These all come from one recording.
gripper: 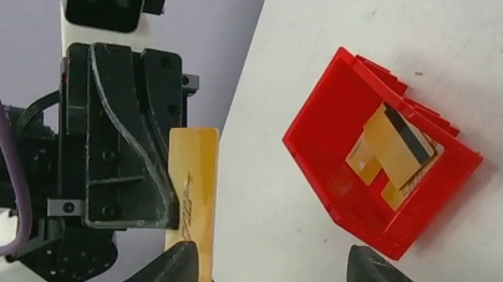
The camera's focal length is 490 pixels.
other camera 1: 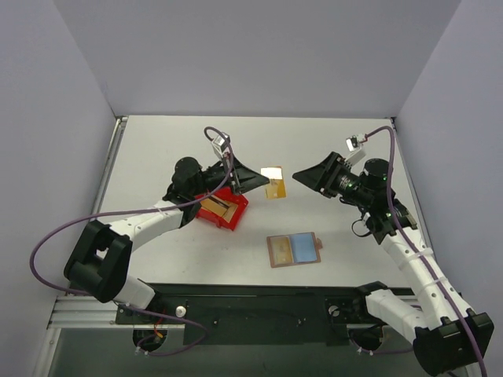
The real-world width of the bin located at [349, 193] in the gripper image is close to 12 centimetres.
